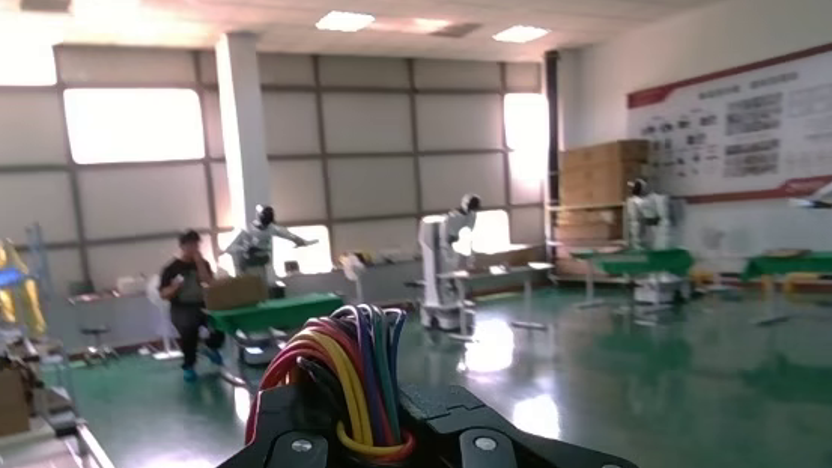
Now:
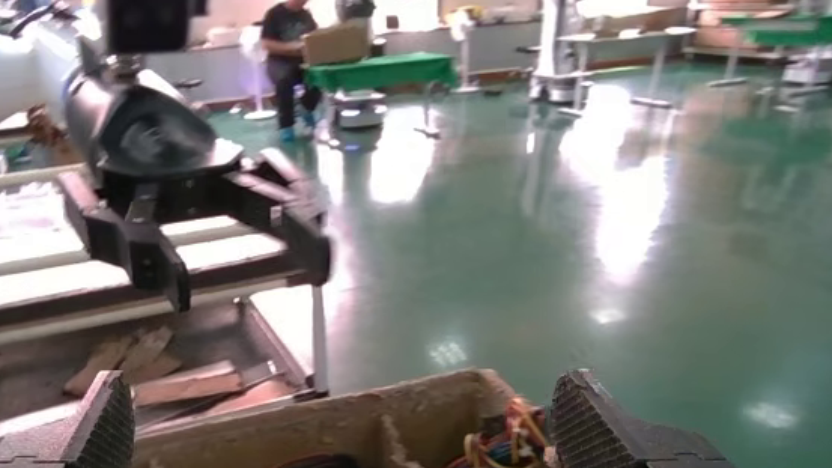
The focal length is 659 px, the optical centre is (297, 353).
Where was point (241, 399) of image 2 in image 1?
out of view
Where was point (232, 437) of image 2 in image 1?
out of view
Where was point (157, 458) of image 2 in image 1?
out of view
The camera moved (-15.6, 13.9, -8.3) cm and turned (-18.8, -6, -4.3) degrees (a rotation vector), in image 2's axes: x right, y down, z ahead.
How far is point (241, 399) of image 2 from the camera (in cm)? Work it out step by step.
Match in image 1: out of view, so can't triangulate
Depth by eye ≈ 150.5 cm
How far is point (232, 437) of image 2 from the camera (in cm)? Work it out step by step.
Match in image 1: out of view, so can't triangulate
Depth by eye ≈ 51.9 cm
